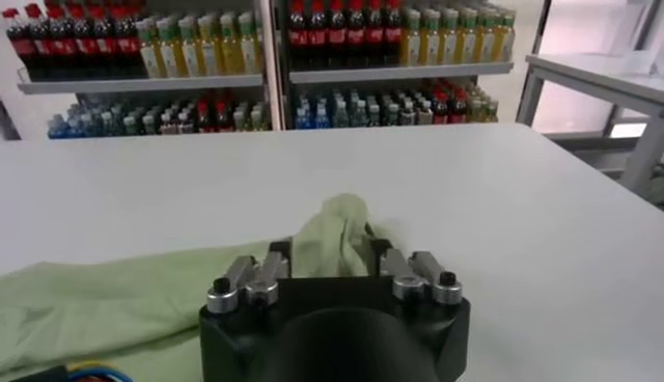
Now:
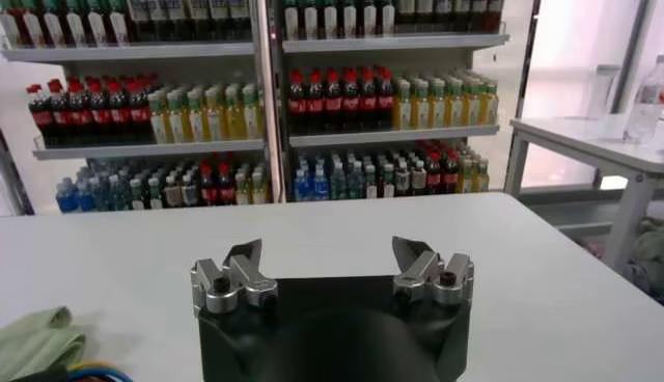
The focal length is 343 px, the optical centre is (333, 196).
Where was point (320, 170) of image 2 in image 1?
[321, 109]
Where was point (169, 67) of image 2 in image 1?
out of view
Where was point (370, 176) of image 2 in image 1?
[374, 117]
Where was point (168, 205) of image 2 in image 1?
hidden
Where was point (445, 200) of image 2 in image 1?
[455, 130]
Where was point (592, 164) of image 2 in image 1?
[611, 101]
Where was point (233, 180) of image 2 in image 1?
[232, 118]
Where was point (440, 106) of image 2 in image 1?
[451, 40]
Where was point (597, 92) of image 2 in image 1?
[626, 24]
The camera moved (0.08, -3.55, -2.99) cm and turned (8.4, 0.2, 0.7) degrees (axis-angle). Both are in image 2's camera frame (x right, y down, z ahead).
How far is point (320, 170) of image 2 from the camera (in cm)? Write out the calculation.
Match in image 1: (321, 109)
Lens distortion: small
With the camera's turn undone = (321, 109) rotated by (-8.4, -0.2, -0.7) degrees = (319, 161)
Disparity in y = 161 − 170 = -9 px, too small to triangulate
Estimated depth ≈ 149.1 cm
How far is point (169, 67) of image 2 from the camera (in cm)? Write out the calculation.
Match in image 1: out of view, so can't triangulate
Estimated depth ≈ 154.7 cm
